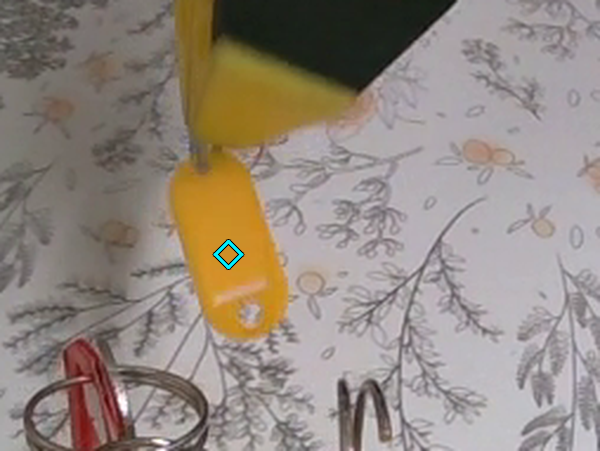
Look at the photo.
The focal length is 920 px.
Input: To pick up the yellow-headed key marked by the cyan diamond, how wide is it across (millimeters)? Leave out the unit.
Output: 21
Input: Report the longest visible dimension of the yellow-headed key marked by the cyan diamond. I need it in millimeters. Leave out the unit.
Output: 44
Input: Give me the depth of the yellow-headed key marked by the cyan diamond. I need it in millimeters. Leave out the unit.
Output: 224
